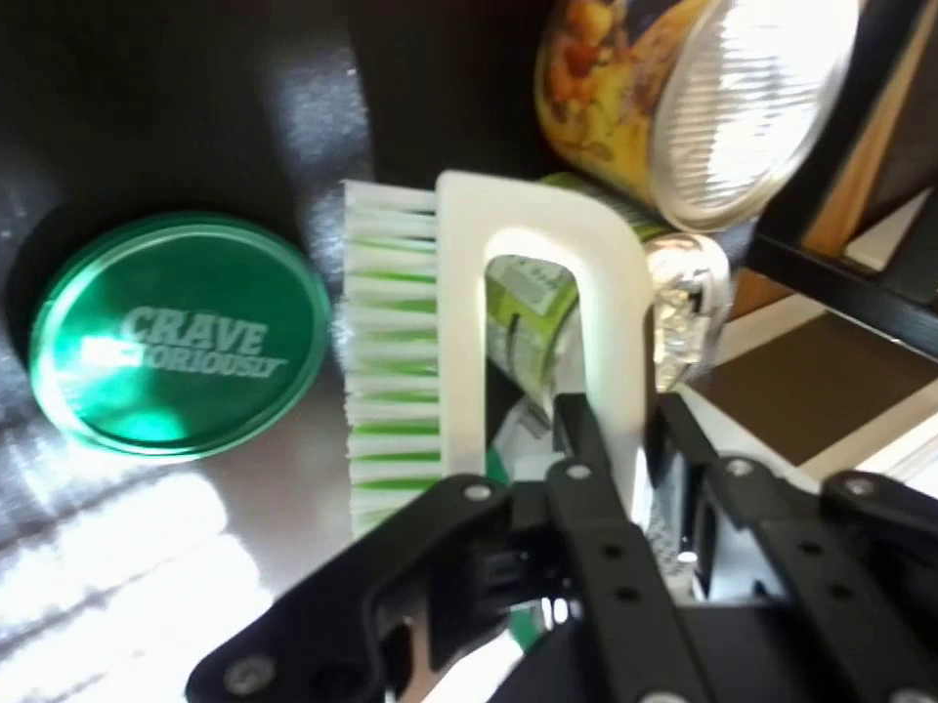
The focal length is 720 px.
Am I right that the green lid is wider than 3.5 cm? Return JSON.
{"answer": true}
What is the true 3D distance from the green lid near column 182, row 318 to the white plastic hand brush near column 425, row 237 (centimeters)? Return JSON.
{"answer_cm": 10.0}
